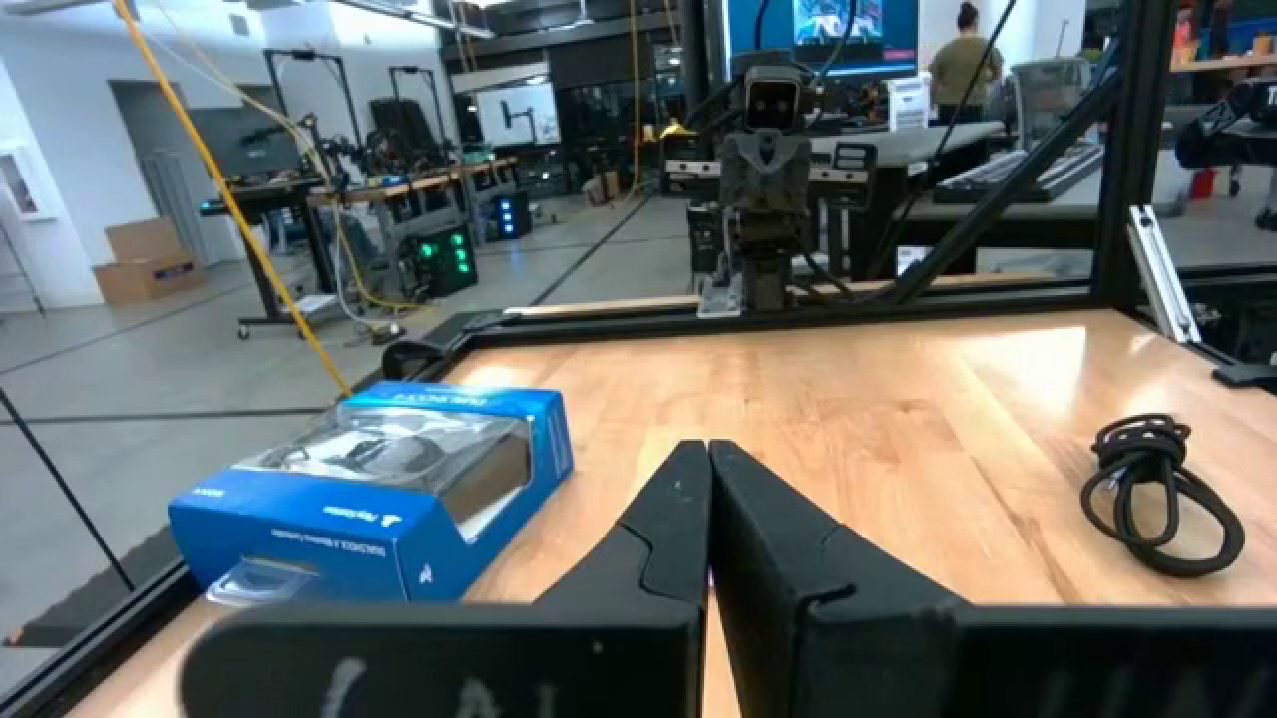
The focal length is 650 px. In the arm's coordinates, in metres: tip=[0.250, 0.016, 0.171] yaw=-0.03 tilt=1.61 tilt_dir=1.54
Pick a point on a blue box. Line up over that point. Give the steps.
Blue box: pixel (370, 541)
Spot straight below the gripper: below the image
Error right in the image ~ -0.164 m
Error up in the image ~ 0.180 m
Image right, in the arm's axes = (cos(yaw), sin(yaw)) = (cos(-0.03), sin(-0.03)) = (1.000, -0.030)
Image up, in the arm's axes = (-sin(yaw), cos(yaw)) = (0.030, 1.000)
Move = error right * image right + error up * image up = -0.164 * (1.000, -0.030) + 0.180 * (0.030, 1.000) = (-0.159, 0.185) m
Target = tip + move = (0.250, 0.016) + (-0.159, 0.185) = (0.091, 0.201) m
Distance to move = sqrt((-0.159)**2 + 0.185**2) = 0.244 m
Lined up to begin with (within 0.02 m)? 0.244 >= 0.02, so no
